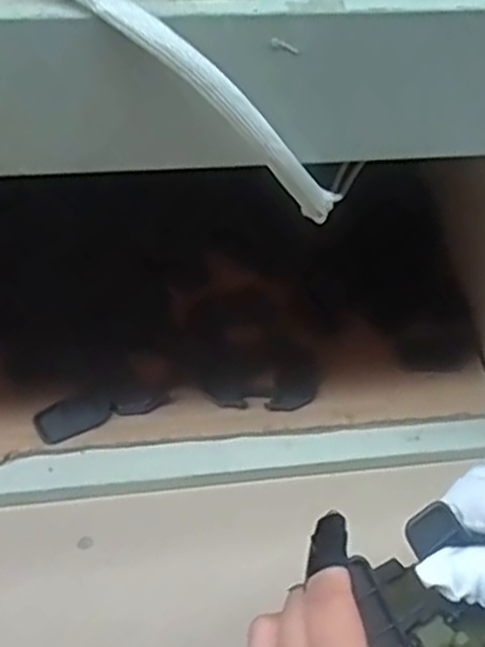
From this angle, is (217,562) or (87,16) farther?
(217,562)

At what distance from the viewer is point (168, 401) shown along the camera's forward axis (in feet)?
1.599

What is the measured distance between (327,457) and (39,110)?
10.14 inches

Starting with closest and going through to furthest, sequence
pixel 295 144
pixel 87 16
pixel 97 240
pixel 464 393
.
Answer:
pixel 87 16
pixel 295 144
pixel 464 393
pixel 97 240

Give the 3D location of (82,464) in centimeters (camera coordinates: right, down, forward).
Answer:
(-9.0, 8.1, 46.5)

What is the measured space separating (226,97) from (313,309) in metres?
0.271

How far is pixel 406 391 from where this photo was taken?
0.486 meters

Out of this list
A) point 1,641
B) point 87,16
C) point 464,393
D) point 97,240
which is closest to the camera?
point 87,16

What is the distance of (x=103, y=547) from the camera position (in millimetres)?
439

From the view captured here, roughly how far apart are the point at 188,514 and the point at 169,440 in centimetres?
4.7

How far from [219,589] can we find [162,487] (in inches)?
2.75

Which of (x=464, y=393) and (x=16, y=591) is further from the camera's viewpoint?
(x=464, y=393)

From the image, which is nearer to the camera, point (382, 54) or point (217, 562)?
point (382, 54)

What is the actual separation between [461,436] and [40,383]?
0.256m

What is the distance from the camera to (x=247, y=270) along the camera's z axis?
557mm

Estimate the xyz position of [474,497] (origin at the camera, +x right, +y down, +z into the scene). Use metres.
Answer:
(0.097, 0.073, 0.321)

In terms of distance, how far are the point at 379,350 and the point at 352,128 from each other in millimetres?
228

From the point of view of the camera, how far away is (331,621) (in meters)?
0.293

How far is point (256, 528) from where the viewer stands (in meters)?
0.437

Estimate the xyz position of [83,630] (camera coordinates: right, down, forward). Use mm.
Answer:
(-79, 155, 408)

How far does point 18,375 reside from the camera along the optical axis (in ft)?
1.642

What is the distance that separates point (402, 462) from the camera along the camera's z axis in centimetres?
45.7

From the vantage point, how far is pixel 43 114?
0.292 meters
